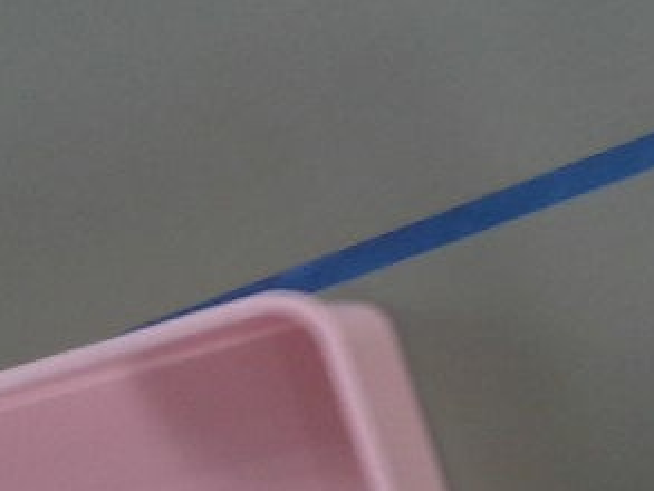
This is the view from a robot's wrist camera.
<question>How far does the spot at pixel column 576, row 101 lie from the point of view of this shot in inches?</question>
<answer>11.8 inches</answer>
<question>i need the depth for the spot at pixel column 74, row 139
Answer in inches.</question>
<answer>13.4 inches</answer>
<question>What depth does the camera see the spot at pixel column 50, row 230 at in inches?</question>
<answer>13.5 inches</answer>
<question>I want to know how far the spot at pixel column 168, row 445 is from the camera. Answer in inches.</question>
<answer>12.9 inches</answer>
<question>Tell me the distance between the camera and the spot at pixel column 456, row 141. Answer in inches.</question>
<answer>12.2 inches</answer>
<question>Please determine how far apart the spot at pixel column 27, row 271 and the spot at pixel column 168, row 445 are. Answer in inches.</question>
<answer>3.0 inches</answer>
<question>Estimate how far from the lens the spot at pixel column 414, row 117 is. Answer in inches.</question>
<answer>12.3 inches</answer>
